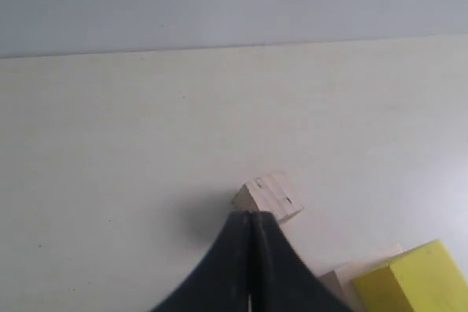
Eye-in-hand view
### Poking the yellow cube at pixel x=417, y=295 so it moves away from the image's vertical centre line: right or left side?
Left.

### If the yellow cube at pixel x=417, y=295 were spun around to face directly toward the small pale wood cube at pixel x=270, y=193, which side of the picture would it be facing, right or left?
Left.

### Measuring in pixels up from the bottom edge of the photo, is the yellow cube at pixel x=417, y=295 at a greater height than the small pale wood cube at pixel x=270, y=193?
No.

